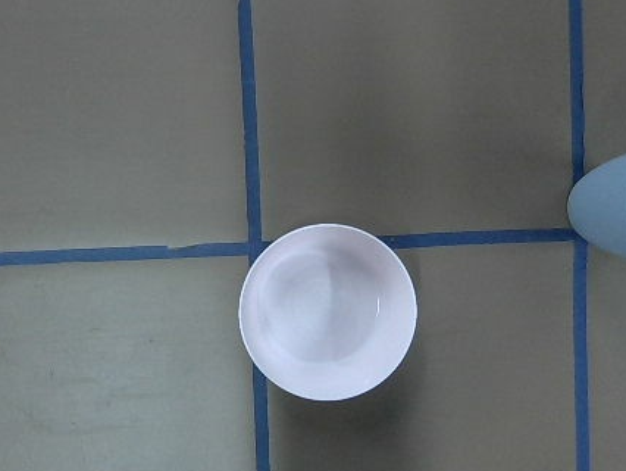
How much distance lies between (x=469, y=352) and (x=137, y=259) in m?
0.257

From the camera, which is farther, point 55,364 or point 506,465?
point 506,465

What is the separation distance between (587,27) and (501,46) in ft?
0.214

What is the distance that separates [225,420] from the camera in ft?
1.647

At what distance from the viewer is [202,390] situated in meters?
0.500

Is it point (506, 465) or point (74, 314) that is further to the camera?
point (506, 465)

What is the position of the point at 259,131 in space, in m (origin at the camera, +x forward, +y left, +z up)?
(0.501, 0.040, 0.076)

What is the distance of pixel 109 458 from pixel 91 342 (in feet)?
0.288

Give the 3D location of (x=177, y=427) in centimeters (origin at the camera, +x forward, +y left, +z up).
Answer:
(49.9, 10.1, -14.3)

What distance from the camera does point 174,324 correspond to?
497 mm

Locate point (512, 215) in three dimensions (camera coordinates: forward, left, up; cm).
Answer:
(52.1, -14.8, 1.5)

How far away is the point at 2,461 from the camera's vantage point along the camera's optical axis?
0.486 metres

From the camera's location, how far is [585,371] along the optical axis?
0.529m

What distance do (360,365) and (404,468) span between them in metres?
0.092

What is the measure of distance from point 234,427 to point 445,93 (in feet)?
0.961

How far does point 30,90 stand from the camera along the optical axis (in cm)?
48.4

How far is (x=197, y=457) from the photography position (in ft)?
1.642

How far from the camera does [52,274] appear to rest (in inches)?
19.20

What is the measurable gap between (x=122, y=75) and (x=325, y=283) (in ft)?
0.697

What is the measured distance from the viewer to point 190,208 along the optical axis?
49.7cm

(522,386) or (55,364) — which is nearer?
(55,364)
